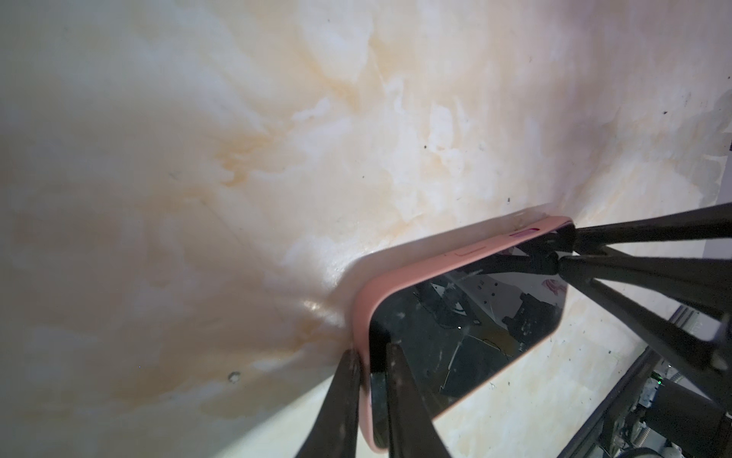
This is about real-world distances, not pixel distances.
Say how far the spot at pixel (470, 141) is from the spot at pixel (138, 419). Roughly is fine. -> Around 14 cm
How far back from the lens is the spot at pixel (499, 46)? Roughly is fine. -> Around 11 cm
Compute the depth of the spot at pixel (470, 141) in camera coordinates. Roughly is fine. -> Around 11 cm
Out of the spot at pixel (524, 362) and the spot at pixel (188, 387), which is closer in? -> The spot at pixel (188, 387)
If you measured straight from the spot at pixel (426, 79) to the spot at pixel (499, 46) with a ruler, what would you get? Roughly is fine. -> Around 4 cm
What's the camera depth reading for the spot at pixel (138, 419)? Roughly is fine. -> Around 7 cm
